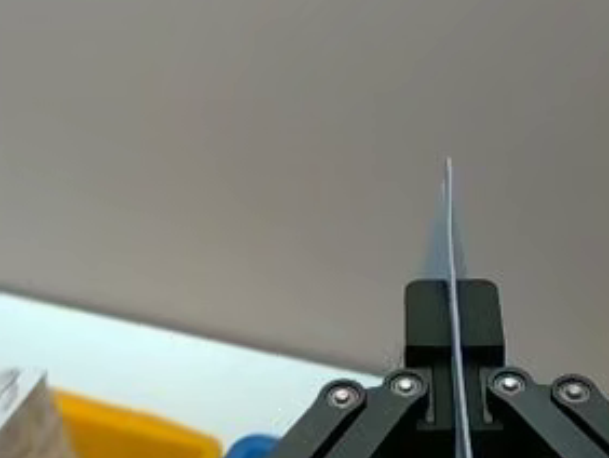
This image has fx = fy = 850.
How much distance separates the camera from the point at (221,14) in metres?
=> 0.533 m
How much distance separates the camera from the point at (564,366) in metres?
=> 0.569 m
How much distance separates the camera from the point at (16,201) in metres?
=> 0.667 m
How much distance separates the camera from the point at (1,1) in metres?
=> 0.584 m
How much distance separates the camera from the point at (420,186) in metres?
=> 0.542 m
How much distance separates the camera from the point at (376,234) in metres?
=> 0.571 m
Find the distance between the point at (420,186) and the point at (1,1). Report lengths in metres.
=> 0.303 m
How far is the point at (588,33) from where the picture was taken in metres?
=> 0.458 m
